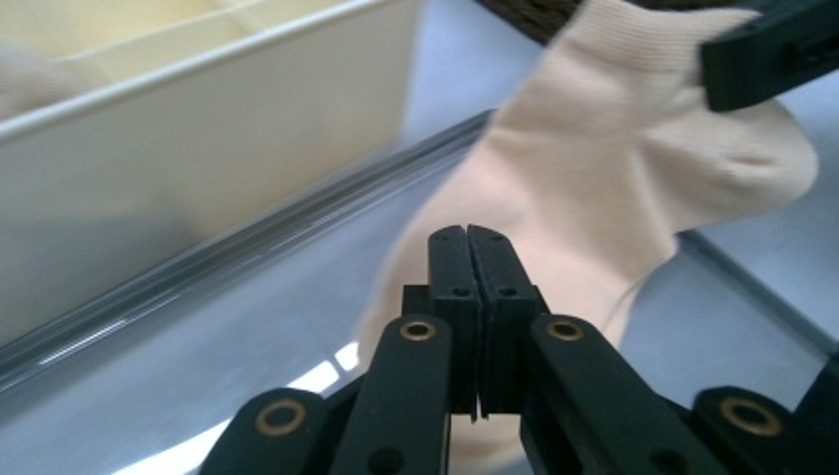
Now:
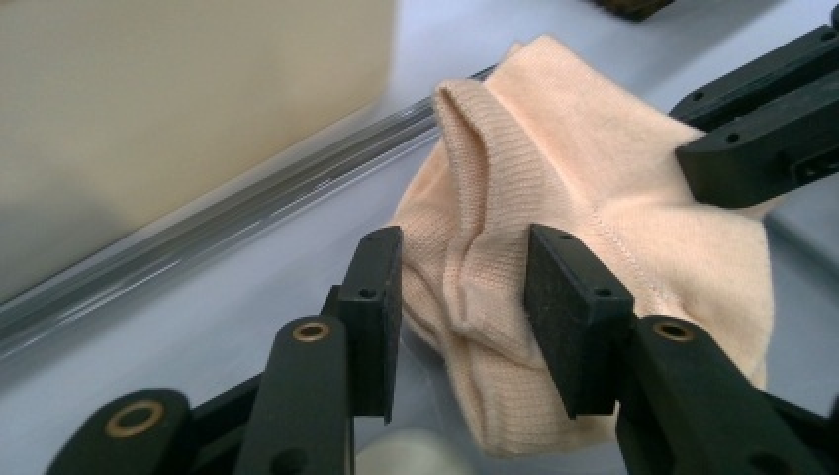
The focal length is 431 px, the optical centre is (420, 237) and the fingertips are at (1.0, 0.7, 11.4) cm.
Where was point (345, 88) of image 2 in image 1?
[370, 129]
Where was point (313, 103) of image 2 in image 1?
[346, 141]
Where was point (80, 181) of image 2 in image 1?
[177, 197]
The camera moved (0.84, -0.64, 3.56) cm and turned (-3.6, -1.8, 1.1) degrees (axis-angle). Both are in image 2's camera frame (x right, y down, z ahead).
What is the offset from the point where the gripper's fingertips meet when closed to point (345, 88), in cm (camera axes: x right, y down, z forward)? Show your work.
Match in image 1: (370, 129)
Lens distortion: small
With the camera's turn undone = (370, 129) rotated by (3.6, 1.8, -1.1) degrees = (381, 101)
Parallax in x = 381 - 345 = 36 px
Pixels from centre = 381 - 420 = -39 px
Depth = (focal length * move right - pixels from centre * move ahead) / parallax = (431 * 0.84 - (-39) * 3.56) / 36 = (362.04 - (-138.84)) / 36 = 500.88 / 36 = 13.9 cm
Right of the camera = (x - centre x) * depth / focal length = (345 - 420) * 13.9 / 431 = -2.4 cm
Down from the camera = (y - centre y) * depth / focal length = (88 - 237) * 13.9 / 431 = -4.8 cm
Offset = (right, down, depth) - fingertips = (-2.4, -4.8, 13.9) - (1.0, 0.7, 11.4) = (-3.4, -5.5, 2.5) cm
Between the fingers? no
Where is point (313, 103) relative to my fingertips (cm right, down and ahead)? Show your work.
Match in image 1: (346, 141)
Lens distortion: small
With the camera's turn undone = (346, 141) rotated by (3.6, 1.8, -1.1) degrees = (357, 114)
Parallax in x = 357 - 313 = 44 px
Pixels from centre = 357 - 420 = -63 px
Depth = (focal length * move right - pixels from centre * move ahead) / parallax = (431 * 0.84 - (-63) * 3.56) / 44 = (362.04 - (-224.28)) / 44 = 586.32 / 44 = 13.3 cm
Right of the camera = (x - centre x) * depth / focal length = (313 - 420) * 13.3 / 431 = -3.3 cm
Down from the camera = (y - centre y) * depth / focal length = (103 - 237) * 13.3 / 431 = -4.1 cm
Offset = (right, down, depth) - fingertips = (-3.3, -4.1, 13.3) - (1.0, 0.7, 11.4) = (-4.3, -4.8, 1.9) cm
Between the fingers? no
